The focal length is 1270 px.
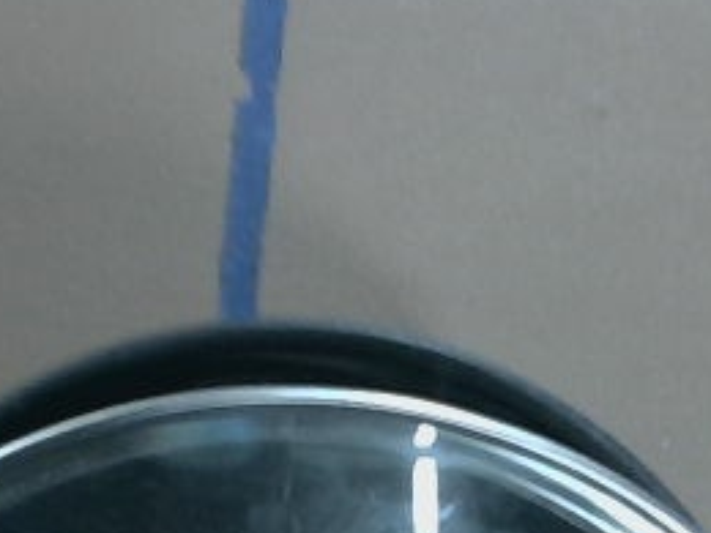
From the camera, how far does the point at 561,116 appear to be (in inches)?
12.19

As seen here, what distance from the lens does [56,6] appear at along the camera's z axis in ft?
0.962

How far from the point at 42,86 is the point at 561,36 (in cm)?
12.3

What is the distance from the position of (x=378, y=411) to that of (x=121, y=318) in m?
0.098

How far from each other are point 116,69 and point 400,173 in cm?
7.1

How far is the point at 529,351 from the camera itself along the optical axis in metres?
0.305

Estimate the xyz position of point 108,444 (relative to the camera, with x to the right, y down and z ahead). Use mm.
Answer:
(-41, 29, 206)

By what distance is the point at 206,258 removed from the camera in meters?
0.295

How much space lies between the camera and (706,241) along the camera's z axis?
313 mm

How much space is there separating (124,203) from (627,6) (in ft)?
0.419

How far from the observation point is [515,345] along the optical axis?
305mm

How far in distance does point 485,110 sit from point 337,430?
11.8cm

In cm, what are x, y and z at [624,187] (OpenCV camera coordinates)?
(6.3, -1.8, 31.1)

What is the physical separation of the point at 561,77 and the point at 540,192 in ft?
0.091

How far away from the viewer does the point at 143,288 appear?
0.960ft

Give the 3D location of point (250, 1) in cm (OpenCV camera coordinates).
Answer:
(-2.5, -6.2, 30.0)

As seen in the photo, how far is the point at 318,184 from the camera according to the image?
11.81 inches

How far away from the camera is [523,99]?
0.308 metres
